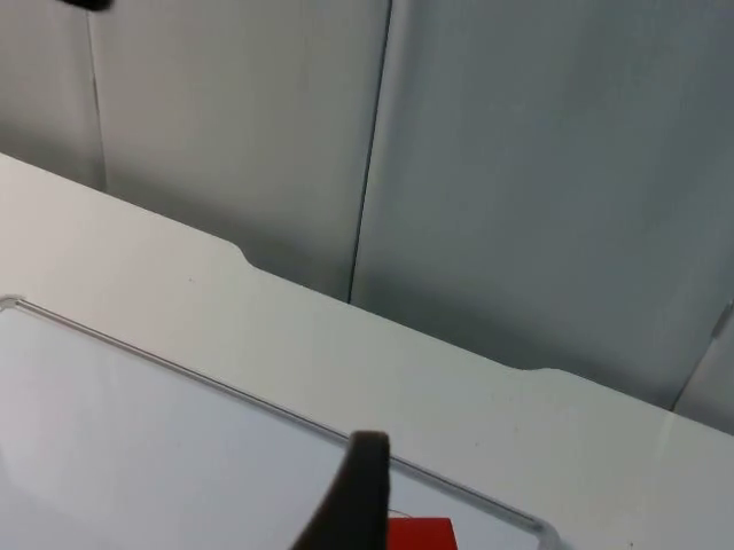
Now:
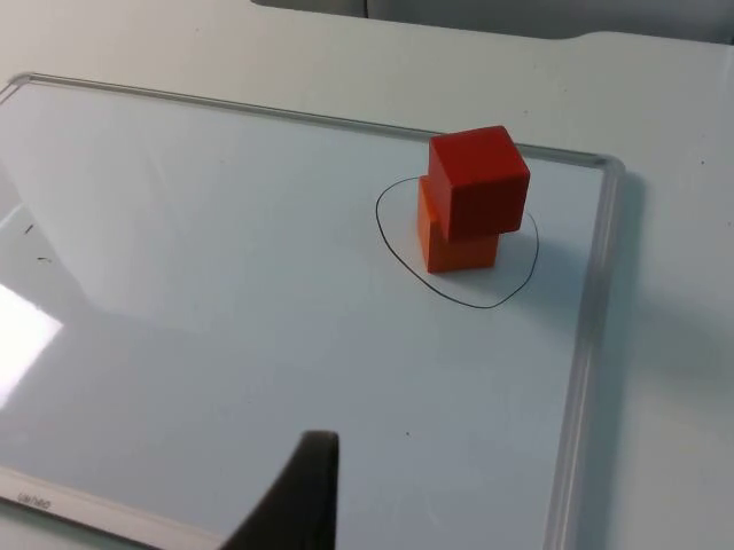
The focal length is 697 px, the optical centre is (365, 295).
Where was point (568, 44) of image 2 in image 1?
[524, 376]
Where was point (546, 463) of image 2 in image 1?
out of view
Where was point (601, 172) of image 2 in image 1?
[537, 540]
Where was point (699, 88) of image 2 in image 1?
[636, 456]
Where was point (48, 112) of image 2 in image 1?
[23, 346]
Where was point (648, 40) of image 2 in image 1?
[596, 390]
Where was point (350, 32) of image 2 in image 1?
[330, 316]
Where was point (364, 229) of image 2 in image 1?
out of view
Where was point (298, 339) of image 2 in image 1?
out of view
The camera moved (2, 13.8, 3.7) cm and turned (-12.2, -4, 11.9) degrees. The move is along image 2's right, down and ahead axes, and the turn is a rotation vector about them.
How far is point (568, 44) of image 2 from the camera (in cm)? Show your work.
Same point in image 1: (524, 376)
Lens distortion: small
Without the rotation = (524, 376) rotated by (12.2, 4, -11.9) degrees = (575, 188)
Disparity in y = 188 - 44 = 144 px
Pixels from centre = 188 - 295 = -107 px
Depth = (focal length × move down - pixels from centre × move ahead) / disparity = (697 × 13.8 - (-107) × 3.7) / 144 = (9618.6 - (-395.9)) / 144 = 10014.5 / 144 = 69.5 cm
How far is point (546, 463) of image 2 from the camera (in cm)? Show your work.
Same point in image 1: out of view, so can't triangulate
Estimated depth ≈ 40.3 cm
